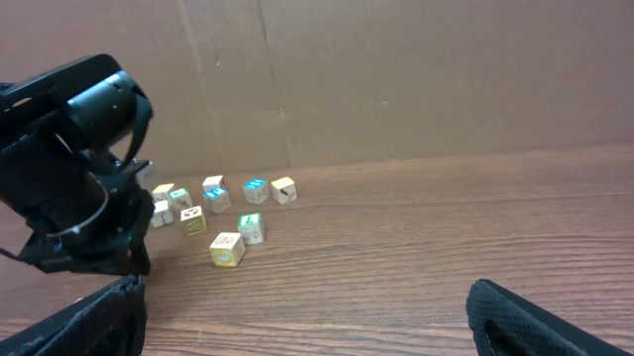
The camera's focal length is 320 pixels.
TCP to the yellow cube seen at (228, 245) along tool axis:
10 inches.
TCP to the tan cube seen at (284, 193) along tool axis:
15 inches.
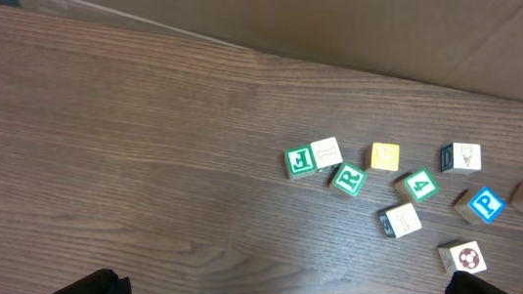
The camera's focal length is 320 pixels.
TCP to the yellow cube seen at (384, 151) along tool axis:
10 inches.
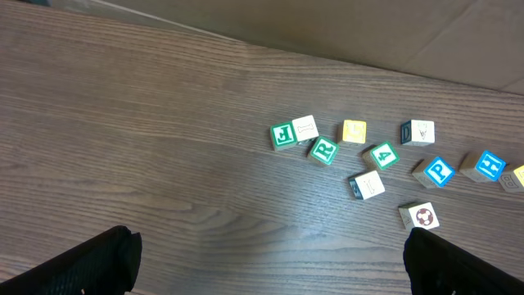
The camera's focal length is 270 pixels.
TCP to the yellow cube seen at (352, 128) along tool axis:
10 inches.
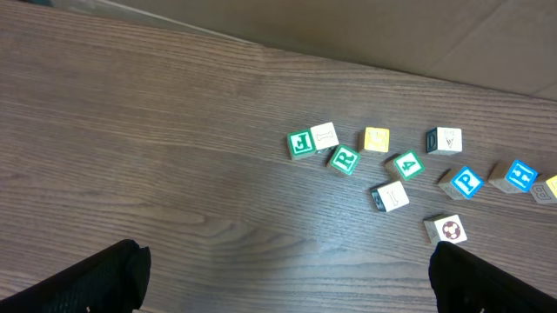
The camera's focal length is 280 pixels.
TCP to the yellow cube seen at (374, 136) along tool axis:
10 inches.
